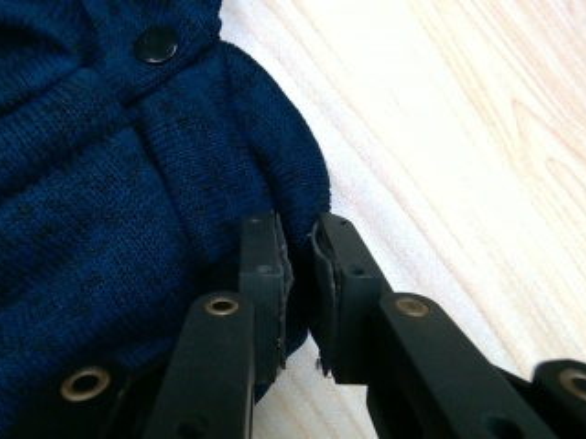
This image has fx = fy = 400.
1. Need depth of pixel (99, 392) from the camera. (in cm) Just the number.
5.4
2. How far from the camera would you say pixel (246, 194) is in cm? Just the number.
9.6
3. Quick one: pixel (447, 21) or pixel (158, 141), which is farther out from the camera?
pixel (447, 21)
